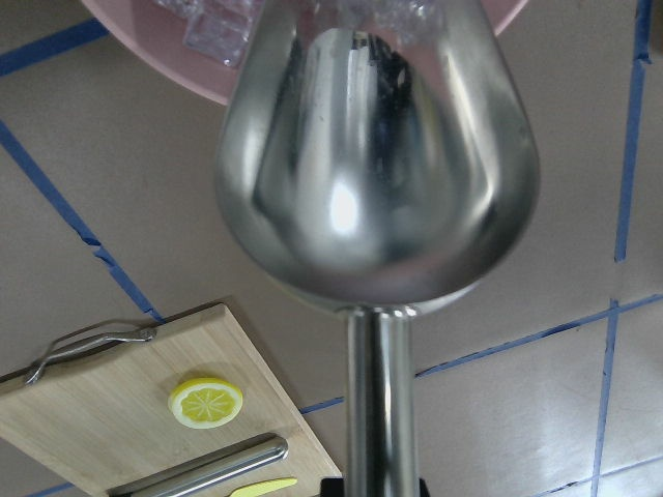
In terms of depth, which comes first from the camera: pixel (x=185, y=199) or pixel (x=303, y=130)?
pixel (x=303, y=130)

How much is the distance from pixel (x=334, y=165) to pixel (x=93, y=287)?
12.7 in

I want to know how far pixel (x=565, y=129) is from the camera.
13.6 in

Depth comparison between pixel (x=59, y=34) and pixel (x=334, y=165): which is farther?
pixel (x=59, y=34)

